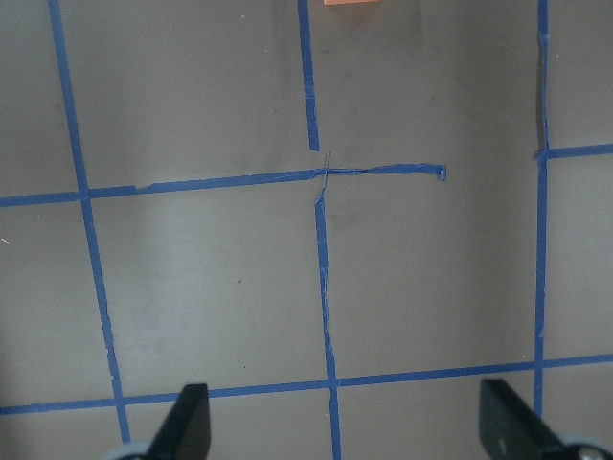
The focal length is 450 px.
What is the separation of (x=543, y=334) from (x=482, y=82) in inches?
11.13

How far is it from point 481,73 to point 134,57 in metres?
0.343

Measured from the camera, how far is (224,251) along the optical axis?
0.472 m

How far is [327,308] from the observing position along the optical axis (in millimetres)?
485

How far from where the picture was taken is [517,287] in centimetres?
48.4

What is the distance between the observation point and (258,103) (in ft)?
1.460

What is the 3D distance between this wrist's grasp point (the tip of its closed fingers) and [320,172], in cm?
32.1

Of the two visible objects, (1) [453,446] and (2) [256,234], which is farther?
(1) [453,446]

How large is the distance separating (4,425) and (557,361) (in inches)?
24.96

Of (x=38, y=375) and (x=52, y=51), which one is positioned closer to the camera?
(x=52, y=51)

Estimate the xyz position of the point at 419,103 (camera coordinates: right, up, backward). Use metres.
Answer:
(0.112, 0.129, -0.447)

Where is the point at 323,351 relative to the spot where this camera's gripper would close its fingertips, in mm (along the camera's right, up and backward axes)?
(5, -75, -334)

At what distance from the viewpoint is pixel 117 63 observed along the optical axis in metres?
0.436

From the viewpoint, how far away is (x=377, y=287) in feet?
1.580

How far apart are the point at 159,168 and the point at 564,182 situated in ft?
1.379

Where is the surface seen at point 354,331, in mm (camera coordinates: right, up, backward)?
(52, -109, -490)

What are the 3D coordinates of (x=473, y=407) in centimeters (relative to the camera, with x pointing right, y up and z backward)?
(19.0, -20.2, -50.9)

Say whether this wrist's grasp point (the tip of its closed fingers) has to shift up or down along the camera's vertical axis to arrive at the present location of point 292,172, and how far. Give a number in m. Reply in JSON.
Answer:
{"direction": "up", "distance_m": 0.118}

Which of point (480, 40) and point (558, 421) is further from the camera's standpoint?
point (558, 421)

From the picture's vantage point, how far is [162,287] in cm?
47.8

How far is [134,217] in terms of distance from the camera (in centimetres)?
46.4

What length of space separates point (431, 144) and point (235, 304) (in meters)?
0.267

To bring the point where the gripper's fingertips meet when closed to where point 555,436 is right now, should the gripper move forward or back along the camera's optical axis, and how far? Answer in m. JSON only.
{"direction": "back", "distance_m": 0.047}

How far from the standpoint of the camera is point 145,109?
0.444 metres

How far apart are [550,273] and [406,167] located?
19.8 centimetres
